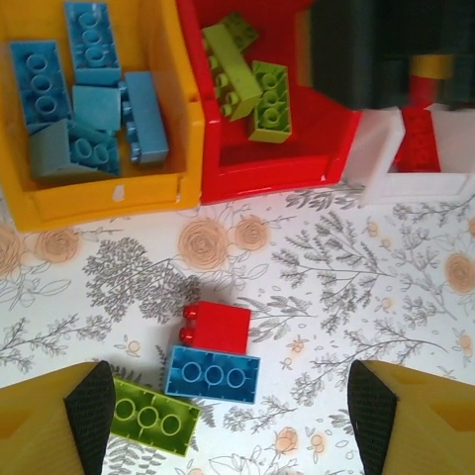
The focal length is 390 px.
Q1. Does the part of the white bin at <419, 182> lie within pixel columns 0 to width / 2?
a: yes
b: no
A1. b: no

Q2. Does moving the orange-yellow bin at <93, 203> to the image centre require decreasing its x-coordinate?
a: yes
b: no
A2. b: no

